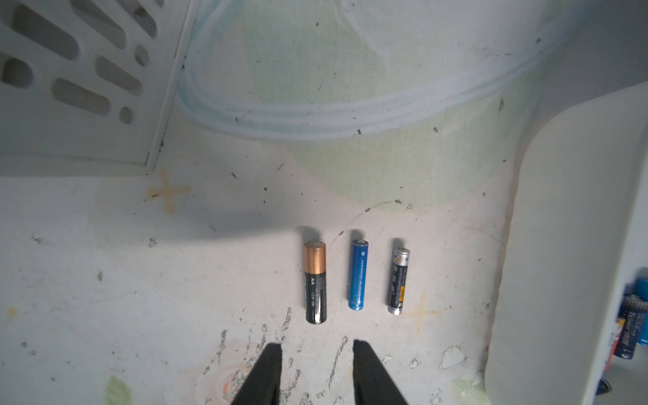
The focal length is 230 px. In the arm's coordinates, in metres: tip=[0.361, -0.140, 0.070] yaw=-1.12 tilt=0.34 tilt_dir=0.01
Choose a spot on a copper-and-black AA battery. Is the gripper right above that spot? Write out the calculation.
Copper-and-black AA battery: pixel (314, 248)
Where the gripper would land: (307, 287)
Gap right in the picture ≈ 0.004 m
Gap up in the picture ≈ 0.022 m
Picture right, in the arm's axes = (cos(yaw), sin(yaw)) = (cos(-1.12), sin(-1.12)) = (0.436, -0.900)
Picture up, in the arm's axes = (-sin(yaw), cos(yaw)) = (0.900, 0.436)
Move = gap right · picture right + gap up · picture up = 0.004 · (0.436, -0.900) + 0.022 · (0.900, 0.436) = (0.022, 0.006) m
Goal = tip + move = (0.361, -0.140) + (0.022, 0.006) = (0.383, -0.134) m
Length of the move = √(0.022² + 0.006²) = 0.023 m
Lined up (within 0.02 m)? 0.023 ≥ 0.02, so no
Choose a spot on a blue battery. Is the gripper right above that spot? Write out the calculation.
Blue battery: pixel (361, 245)
Where the gripper would land: (307, 287)
Gap right in the picture ≈ 0.035 m
Gap up in the picture ≈ 0.022 m
Picture right, in the arm's axes = (cos(yaw), sin(yaw)) = (cos(-1.12), sin(-1.12)) = (0.436, -0.900)
Picture up, in the arm's axes = (-sin(yaw), cos(yaw)) = (0.900, 0.436)
Move = gap right · picture right + gap up · picture up = 0.035 · (0.436, -0.900) + 0.022 · (0.900, 0.436) = (0.035, -0.022) m
Goal = tip + move = (0.361, -0.140) + (0.035, -0.022) = (0.396, -0.162) m
Length of the move = √(0.035² + (-0.022)²) = 0.041 m
Lined up (within 0.02 m)? 0.041 ≥ 0.02, so no
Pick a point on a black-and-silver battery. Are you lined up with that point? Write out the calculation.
Black-and-silver battery: pixel (401, 253)
Where the gripper would land: (307, 287)
Gap right in the picture ≈ 0.063 m
Gap up in the picture ≈ 0.015 m
Picture right, in the arm's axes = (cos(yaw), sin(yaw)) = (cos(-1.12), sin(-1.12)) = (0.436, -0.900)
Picture up, in the arm's axes = (-sin(yaw), cos(yaw)) = (0.900, 0.436)
Move = gap right · picture right + gap up · picture up = 0.063 · (0.436, -0.900) + 0.015 · (0.900, 0.436) = (0.041, -0.050) m
Goal = tip + move = (0.361, -0.140) + (0.041, -0.050) = (0.402, -0.190) m
Length of the move = √(0.041² + (-0.050)²) = 0.065 m
Lined up (within 0.02 m)? 0.065 ≥ 0.02, so no
